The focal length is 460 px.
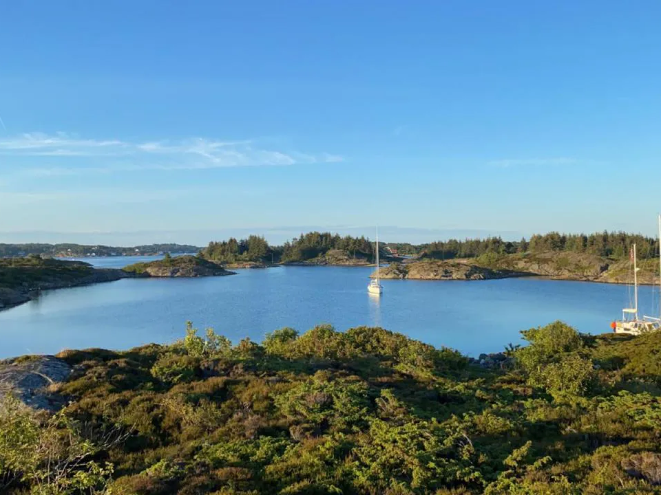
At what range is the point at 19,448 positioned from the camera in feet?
21.4

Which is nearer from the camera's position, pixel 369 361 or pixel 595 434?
pixel 595 434

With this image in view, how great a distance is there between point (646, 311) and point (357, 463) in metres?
64.4

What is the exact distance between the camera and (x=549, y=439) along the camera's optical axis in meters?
8.70

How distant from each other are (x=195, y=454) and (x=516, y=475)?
5.49m

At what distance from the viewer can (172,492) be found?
22.4ft

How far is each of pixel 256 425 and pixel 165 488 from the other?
9.34 ft

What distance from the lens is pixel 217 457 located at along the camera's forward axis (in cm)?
806

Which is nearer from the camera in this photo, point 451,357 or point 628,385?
point 628,385

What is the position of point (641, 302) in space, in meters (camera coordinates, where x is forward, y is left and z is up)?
(67.61, -46.30, -8.21)

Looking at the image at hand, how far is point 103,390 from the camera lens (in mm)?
11388

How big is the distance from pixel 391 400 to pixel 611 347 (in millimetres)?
16822

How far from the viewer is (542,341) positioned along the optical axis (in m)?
21.6

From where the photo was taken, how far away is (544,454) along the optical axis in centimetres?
786

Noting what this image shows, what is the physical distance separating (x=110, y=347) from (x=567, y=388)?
1414 inches

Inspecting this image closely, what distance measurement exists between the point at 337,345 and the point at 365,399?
8935 mm

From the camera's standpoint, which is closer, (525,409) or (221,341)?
(525,409)

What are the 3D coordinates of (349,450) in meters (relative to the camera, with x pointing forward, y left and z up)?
(8.21, -0.34, -3.66)

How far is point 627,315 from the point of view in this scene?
51748mm

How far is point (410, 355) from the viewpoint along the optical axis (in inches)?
678

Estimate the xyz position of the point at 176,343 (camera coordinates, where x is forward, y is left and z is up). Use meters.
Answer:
(17.92, 5.98, -3.76)

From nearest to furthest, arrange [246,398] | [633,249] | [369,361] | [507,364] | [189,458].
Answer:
[189,458] < [246,398] < [369,361] < [507,364] < [633,249]

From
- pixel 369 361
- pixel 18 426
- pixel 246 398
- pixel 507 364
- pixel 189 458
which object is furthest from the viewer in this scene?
pixel 507 364
